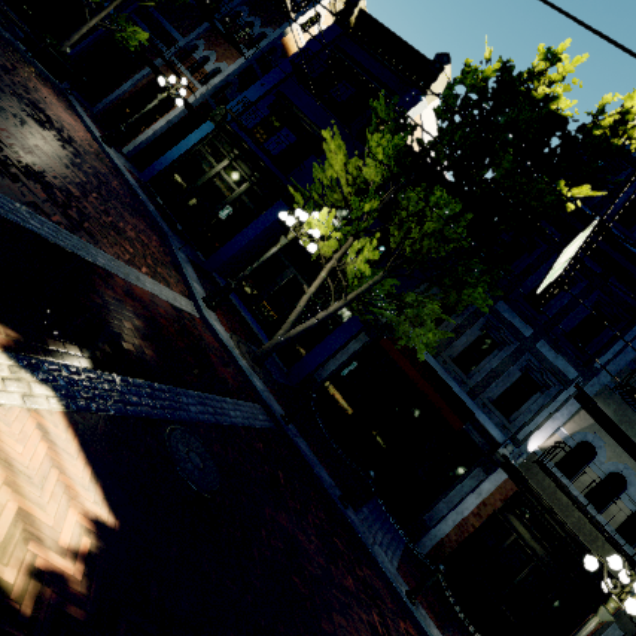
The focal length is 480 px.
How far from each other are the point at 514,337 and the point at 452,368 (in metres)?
2.08

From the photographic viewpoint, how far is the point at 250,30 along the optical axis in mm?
19589

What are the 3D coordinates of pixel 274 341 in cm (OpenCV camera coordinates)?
(-106, 52, 1222)

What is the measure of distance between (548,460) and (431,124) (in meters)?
13.3

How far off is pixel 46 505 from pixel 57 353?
1869 millimetres

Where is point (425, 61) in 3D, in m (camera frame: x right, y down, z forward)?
(3.96, -9.47, 16.33)

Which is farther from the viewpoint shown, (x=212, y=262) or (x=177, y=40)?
(x=177, y=40)

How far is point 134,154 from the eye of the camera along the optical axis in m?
19.7

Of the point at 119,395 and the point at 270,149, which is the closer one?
the point at 119,395

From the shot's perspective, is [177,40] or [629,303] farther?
[177,40]

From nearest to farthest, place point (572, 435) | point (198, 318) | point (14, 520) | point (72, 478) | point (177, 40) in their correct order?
point (14, 520) < point (72, 478) < point (198, 318) < point (572, 435) < point (177, 40)

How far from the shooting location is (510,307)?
563 inches

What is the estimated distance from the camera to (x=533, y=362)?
13811mm

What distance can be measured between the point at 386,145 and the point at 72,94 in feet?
49.2

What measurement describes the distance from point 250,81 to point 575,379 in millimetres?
17404

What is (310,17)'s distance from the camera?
772 inches

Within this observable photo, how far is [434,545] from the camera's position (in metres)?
13.3

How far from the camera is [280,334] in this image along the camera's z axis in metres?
12.2

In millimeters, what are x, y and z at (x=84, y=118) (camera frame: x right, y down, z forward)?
(-8279, -7157, 16547)

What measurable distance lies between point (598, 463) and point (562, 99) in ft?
31.4

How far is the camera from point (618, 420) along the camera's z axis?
1315 centimetres

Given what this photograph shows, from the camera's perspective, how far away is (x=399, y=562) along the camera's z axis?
10855mm

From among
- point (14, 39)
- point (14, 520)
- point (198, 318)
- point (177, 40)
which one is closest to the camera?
point (14, 520)
